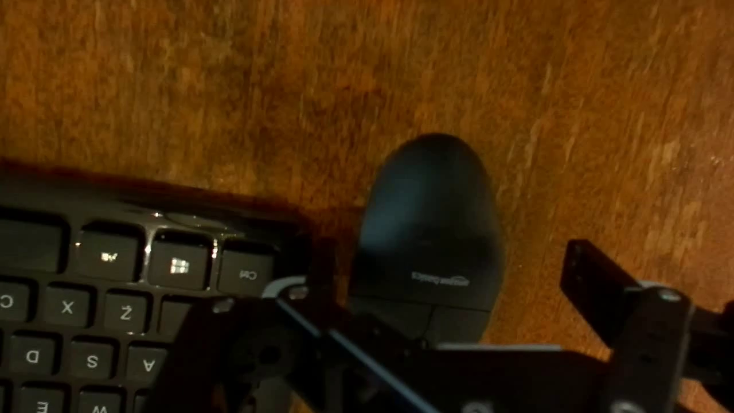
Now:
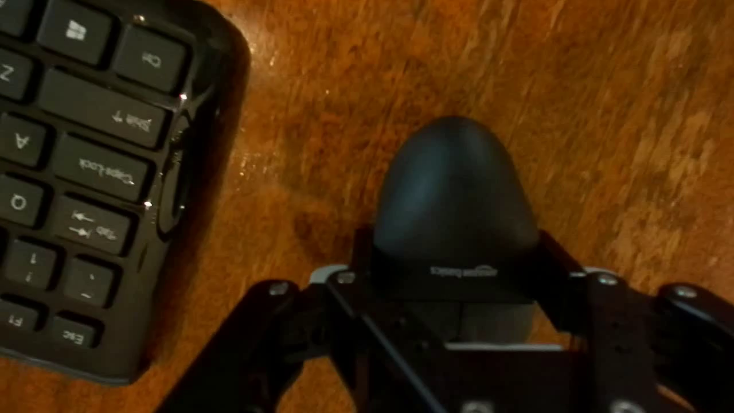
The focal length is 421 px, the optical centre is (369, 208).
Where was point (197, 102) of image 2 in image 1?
hidden
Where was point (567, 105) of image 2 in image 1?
[583, 218]
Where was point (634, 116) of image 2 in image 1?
[638, 215]
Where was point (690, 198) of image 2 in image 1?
[688, 268]
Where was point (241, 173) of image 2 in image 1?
hidden
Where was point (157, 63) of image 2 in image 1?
[253, 276]
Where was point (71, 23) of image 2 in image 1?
[173, 260]
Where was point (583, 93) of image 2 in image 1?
[595, 206]
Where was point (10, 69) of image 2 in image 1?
[129, 309]
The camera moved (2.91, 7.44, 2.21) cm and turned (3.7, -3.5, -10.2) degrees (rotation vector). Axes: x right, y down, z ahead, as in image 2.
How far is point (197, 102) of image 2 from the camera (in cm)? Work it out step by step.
In image 1: hidden, so can't triangulate
Depth ≈ 14.1 cm
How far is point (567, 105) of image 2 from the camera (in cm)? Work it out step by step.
In image 1: (583, 218)
Lens distortion: small
Without the rotation = (583, 218) rotated by (-3.7, 3.5, 10.2) degrees = (610, 288)
Shift in y = 288 - 105 = 183 px
Pixels from centre = 288 - 208 = 80 px
Depth = (focal length * move down - pixels from centre * move ahead) / shift = (421 * 7.44 - 80 * 2.21) / 183 = (3132.24 - 176.8) / 183 = 2955.44 / 183 = 16.1 cm
